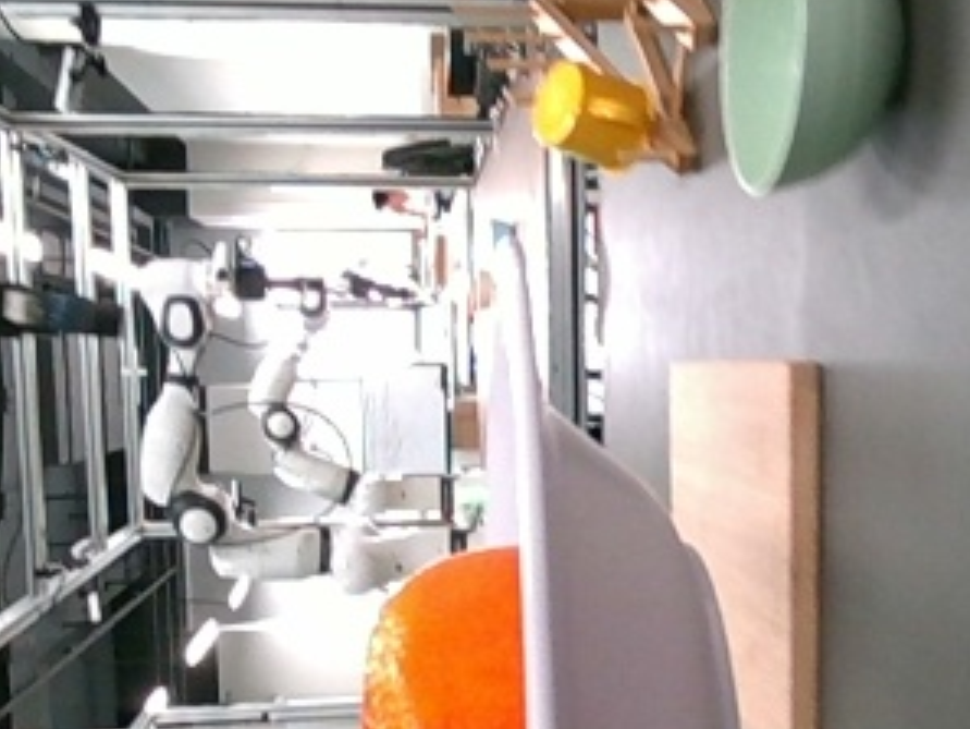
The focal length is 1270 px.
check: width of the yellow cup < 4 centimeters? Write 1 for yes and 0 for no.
0
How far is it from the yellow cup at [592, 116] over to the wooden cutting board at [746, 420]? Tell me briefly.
My estimate is 31.1 centimeters.
